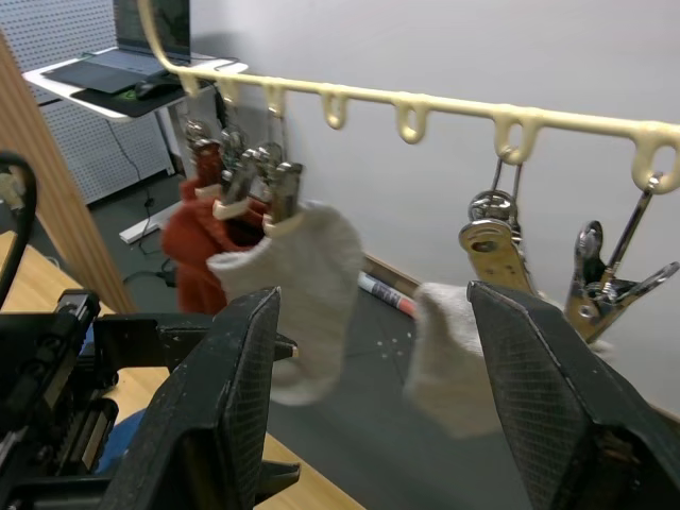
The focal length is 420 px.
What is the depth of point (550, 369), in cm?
6.8
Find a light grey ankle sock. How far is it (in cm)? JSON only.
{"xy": [310, 257], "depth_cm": 27.1}
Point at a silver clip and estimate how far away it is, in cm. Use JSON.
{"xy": [494, 249], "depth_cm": 19.1}
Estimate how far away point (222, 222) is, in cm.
27.2
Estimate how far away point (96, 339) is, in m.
0.171
